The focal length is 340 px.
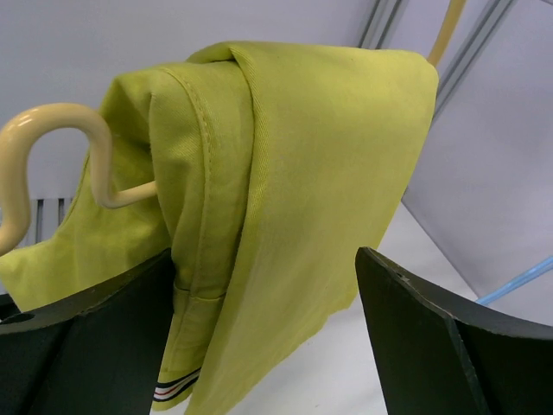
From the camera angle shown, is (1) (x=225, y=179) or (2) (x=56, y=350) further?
(1) (x=225, y=179)

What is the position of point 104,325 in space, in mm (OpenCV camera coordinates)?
(-43, 28, 83)

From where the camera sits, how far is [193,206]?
107 mm

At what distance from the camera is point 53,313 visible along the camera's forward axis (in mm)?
79

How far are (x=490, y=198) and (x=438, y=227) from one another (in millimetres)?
144

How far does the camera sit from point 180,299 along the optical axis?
0.127m

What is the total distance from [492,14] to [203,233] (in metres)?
0.767

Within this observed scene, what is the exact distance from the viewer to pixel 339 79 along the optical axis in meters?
0.140

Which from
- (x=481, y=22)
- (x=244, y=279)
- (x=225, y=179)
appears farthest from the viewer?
(x=481, y=22)

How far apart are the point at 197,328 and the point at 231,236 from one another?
0.144 ft

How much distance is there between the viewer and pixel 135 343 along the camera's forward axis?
10.2cm

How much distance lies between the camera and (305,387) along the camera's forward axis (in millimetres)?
472

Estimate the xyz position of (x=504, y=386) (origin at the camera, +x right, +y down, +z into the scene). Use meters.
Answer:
(0.040, 0.031, 0.059)

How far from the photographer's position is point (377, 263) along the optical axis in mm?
125

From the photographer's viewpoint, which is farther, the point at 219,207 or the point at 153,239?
the point at 153,239

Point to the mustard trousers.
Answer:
[320,156]

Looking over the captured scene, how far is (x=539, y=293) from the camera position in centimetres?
62.0

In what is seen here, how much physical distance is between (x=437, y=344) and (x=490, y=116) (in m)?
0.744
